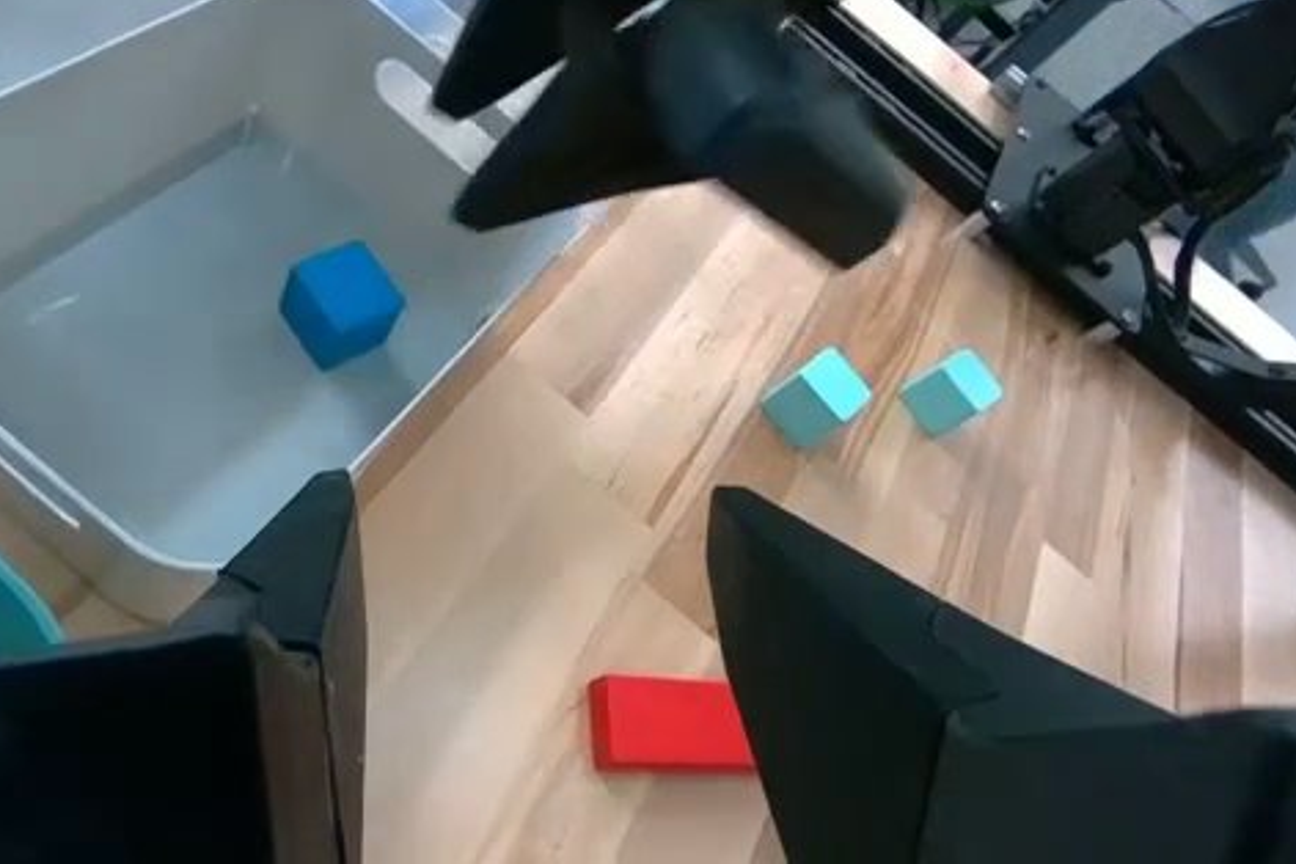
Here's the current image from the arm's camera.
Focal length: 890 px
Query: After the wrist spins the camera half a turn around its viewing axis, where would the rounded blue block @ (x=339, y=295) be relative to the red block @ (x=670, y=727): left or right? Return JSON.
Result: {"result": "right"}
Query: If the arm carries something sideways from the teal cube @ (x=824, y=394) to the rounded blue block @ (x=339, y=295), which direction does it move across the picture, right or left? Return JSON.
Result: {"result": "left"}
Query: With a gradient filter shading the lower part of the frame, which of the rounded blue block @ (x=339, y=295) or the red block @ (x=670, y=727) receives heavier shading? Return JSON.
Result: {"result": "the red block"}
